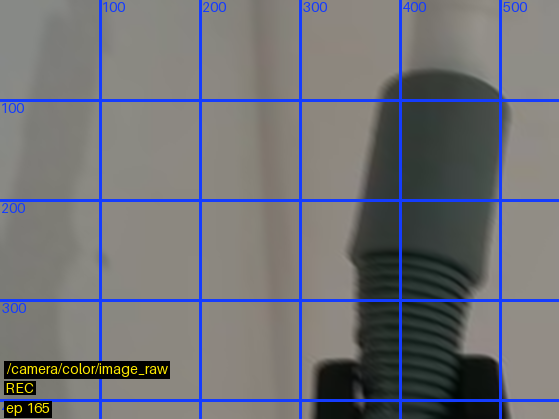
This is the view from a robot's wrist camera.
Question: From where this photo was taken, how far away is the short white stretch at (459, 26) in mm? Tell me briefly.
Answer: Looks like 152 millimetres.

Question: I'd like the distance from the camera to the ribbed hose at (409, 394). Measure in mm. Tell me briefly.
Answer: Close to 150 millimetres.

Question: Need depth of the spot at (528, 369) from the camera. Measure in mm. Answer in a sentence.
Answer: It's about 428 millimetres away.

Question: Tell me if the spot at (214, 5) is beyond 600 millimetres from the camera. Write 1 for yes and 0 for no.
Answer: 0

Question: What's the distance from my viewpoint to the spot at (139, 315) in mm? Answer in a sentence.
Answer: It's 280 millimetres away.

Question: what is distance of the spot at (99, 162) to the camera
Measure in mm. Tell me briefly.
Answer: 268 millimetres from the camera.

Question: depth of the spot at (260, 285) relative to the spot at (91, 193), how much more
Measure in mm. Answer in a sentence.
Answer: My estimate is 94 millimetres.

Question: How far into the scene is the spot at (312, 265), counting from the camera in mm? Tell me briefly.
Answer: About 409 millimetres.

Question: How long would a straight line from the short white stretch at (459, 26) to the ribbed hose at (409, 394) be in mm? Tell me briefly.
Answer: Close to 69 millimetres.

